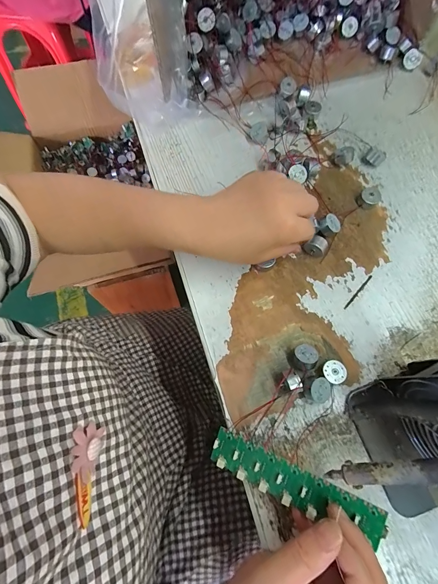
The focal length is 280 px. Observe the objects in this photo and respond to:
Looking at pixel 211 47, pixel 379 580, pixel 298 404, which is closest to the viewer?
pixel 379 580

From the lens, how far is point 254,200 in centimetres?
23.5

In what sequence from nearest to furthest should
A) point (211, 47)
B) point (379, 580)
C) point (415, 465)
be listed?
point (415, 465), point (379, 580), point (211, 47)

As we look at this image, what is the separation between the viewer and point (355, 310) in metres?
0.306

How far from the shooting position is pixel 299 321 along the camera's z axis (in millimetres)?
304

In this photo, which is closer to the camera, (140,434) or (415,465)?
(415,465)

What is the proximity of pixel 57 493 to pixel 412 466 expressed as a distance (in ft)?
0.713

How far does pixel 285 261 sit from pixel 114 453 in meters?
0.255

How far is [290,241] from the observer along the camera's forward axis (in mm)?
247

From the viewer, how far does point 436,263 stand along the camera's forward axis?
32.2 cm

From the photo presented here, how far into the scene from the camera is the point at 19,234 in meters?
0.251

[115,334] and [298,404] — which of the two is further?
[115,334]

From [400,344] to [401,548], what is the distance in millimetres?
178

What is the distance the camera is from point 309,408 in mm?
275

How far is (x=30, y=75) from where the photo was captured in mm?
675

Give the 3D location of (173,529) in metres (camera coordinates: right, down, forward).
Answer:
(-0.058, 0.300, 0.351)

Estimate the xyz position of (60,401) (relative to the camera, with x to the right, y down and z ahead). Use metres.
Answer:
(-0.116, 0.080, 0.203)

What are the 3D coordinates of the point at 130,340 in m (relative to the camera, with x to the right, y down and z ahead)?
(-0.152, 0.083, 0.477)

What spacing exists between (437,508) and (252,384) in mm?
192

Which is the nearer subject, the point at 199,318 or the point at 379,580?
the point at 379,580

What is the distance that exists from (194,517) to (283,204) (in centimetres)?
39.7

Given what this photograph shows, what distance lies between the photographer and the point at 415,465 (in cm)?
16.0

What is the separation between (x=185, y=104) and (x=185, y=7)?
12.3 centimetres
